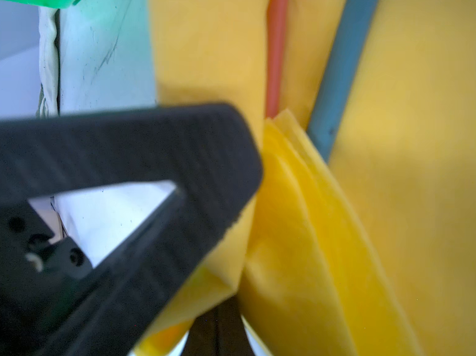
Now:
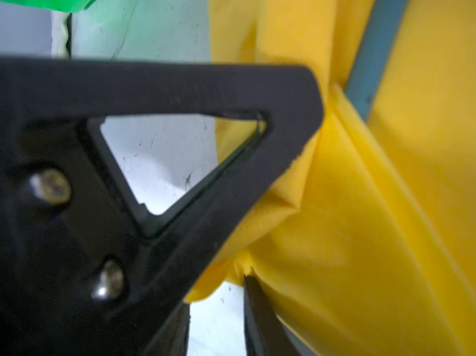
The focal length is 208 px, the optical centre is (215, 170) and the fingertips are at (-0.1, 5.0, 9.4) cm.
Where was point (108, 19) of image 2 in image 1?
[99, 17]
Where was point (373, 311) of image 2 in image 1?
out of view
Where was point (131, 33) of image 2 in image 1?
[123, 35]
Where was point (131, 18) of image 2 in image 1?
[124, 19]
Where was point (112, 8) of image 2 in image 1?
[103, 5]
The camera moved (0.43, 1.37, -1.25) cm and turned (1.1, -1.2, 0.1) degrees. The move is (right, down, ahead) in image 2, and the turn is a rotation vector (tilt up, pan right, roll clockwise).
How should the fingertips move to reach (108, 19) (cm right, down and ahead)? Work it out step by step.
Match in image 1: (99, 17)
Lens distortion: small
Corrected for the turn = (99, 17) rotated by (-1.1, 1.2, -0.1) degrees = (106, 25)
Shift in y = 25 − 19 = 6 px, too small to triangulate
Estimated depth ≈ 19.7 cm
Right of the camera ≈ -10.1 cm
Down from the camera ≈ -13.5 cm
Offset = (right, down, depth) − fingertips = (-10.1, -13.5, 19.7) − (-0.1, 5.0, 9.4) = (-10.0, -18.5, 10.3) cm
Between the fingers? no
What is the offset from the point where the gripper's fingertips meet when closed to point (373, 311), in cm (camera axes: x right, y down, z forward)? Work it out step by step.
Match in image 1: out of view, so can't triangulate
Estimated depth ≈ 6.2 cm
Right of the camera ≈ 4.7 cm
Down from the camera ≈ 3.9 cm
Offset = (right, down, depth) − fingertips = (4.7, 3.9, 6.2) − (-0.1, 5.0, 9.4) = (4.8, -1.1, -3.2) cm
Between the fingers? no
